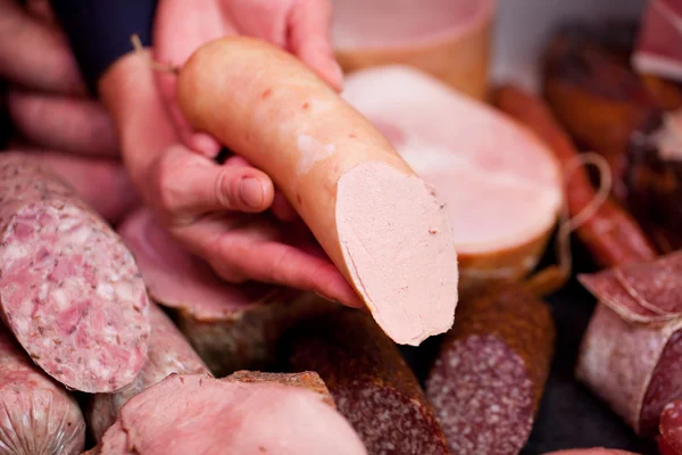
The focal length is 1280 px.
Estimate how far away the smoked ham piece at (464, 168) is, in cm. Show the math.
Edge pixels: (394, 65), (526, 274)
Physical size ≈ 14.4 cm
Apparent size = √((526 − 394)² + (274 − 65)²) = 247 px
Distance from the camera = focal length × physical size ÷ apparent size = 1280 × 14.4 ÷ 247 = 74.6 cm
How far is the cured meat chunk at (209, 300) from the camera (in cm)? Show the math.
Edge pixels: (119, 226), (297, 319)
Physical size ≈ 10.0 cm
Apparent size = √((297 − 119)² + (319 − 226)²) = 201 px
Distance from the camera = focal length × physical size ÷ apparent size = 1280 × 10.0 ÷ 201 = 63.7 cm
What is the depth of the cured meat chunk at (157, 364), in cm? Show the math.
Edge pixels: (88, 423), (199, 356)
Physical size ≈ 5.8 cm
Apparent size = √((199 − 88)² + (423 − 356)²) = 130 px
Distance from the camera = focal length × physical size ÷ apparent size = 1280 × 5.8 ÷ 130 = 57.1 cm
